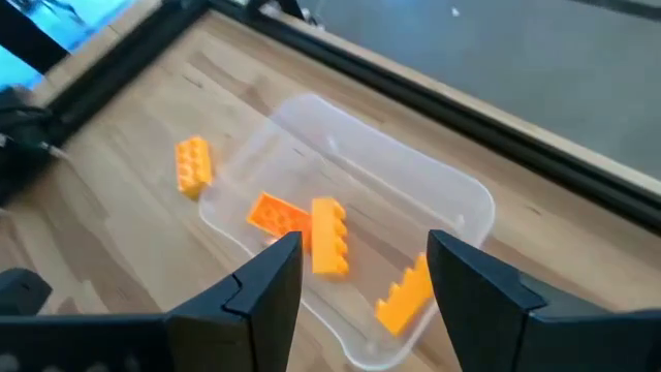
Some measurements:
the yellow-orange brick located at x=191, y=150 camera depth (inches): 15.0
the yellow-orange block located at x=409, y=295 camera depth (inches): 9.8
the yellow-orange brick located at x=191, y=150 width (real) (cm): 3.6
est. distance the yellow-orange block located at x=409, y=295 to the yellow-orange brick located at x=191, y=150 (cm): 28.5
